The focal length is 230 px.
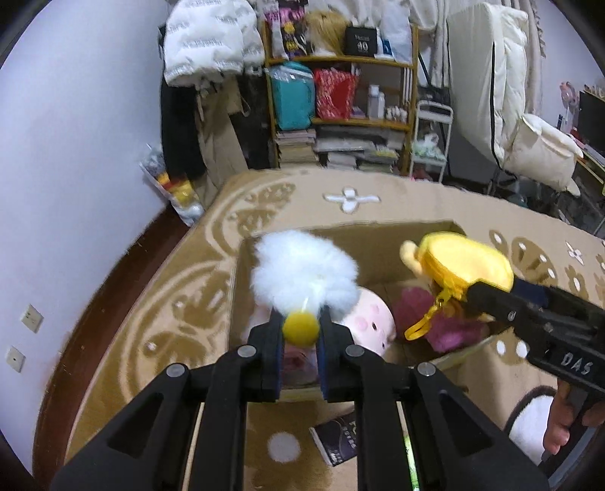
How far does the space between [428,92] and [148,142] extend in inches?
54.45

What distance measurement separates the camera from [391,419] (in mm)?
45

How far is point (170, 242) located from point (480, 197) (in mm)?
1361

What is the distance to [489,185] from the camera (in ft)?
2.98

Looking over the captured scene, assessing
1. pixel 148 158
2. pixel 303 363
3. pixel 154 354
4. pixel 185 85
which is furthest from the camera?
pixel 148 158

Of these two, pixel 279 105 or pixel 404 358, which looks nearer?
pixel 404 358

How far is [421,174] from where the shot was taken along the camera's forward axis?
117.5 centimetres

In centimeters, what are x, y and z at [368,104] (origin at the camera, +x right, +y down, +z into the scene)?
(35.4, -72.2, 98.6)

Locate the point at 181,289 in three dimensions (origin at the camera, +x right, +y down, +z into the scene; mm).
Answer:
(-183, 67, 327)

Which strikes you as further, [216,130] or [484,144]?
[216,130]

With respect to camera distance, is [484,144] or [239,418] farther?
[484,144]

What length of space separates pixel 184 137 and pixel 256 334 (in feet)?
3.37

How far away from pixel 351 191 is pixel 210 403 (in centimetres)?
48.7

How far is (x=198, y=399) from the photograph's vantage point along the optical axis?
62 millimetres

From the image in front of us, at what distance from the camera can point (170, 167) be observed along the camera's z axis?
0.91 m

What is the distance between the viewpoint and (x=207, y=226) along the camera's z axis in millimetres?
449

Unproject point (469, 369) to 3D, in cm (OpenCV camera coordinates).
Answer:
(21.3, 15.5, 20.2)

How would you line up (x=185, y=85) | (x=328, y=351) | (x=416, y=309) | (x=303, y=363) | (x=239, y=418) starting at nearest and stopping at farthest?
(x=239, y=418), (x=328, y=351), (x=303, y=363), (x=416, y=309), (x=185, y=85)

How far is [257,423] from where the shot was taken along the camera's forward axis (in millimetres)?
187

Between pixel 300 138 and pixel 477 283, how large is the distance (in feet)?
3.57

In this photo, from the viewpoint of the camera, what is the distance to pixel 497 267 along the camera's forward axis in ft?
0.40

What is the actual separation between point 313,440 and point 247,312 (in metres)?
0.15

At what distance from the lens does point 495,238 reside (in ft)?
1.19
